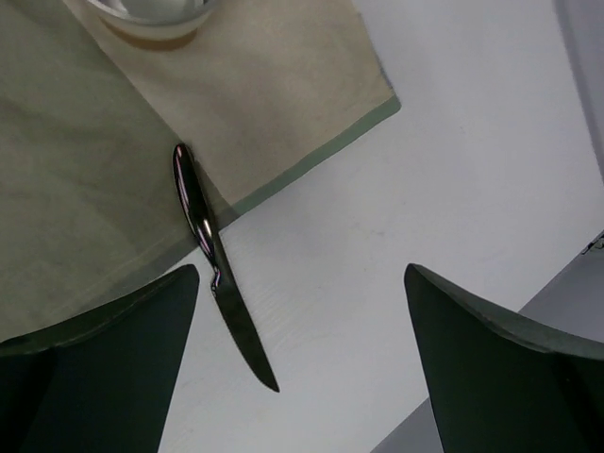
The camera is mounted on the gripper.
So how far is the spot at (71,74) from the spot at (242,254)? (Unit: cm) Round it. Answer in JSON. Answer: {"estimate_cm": 15}
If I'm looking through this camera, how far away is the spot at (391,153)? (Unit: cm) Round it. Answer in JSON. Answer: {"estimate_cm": 30}
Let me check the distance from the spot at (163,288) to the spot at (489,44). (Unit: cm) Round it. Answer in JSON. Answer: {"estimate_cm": 33}
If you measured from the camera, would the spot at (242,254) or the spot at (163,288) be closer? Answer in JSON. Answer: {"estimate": "spot at (163,288)"}
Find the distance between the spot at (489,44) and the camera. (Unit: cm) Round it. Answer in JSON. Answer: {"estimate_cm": 31}
